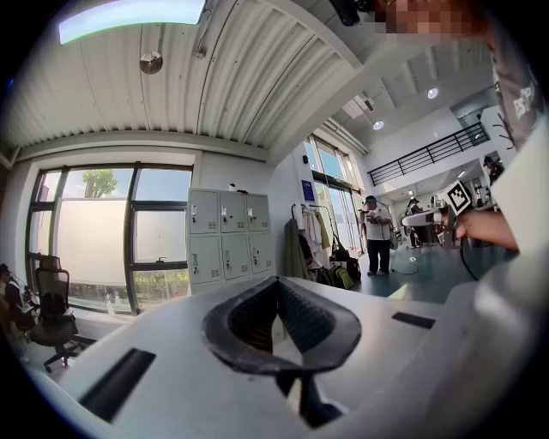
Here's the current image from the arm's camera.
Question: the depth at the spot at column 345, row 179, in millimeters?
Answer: 4673 millimeters.

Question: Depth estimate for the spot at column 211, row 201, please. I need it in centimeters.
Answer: It's about 120.3 centimeters away.

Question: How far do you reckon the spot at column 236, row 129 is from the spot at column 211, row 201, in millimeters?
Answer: ~1254 millimeters

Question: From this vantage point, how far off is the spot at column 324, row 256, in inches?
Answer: 97.2 inches from the camera.

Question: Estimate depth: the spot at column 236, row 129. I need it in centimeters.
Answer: It's about 168.7 centimeters away.

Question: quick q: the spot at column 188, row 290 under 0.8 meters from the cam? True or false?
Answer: False

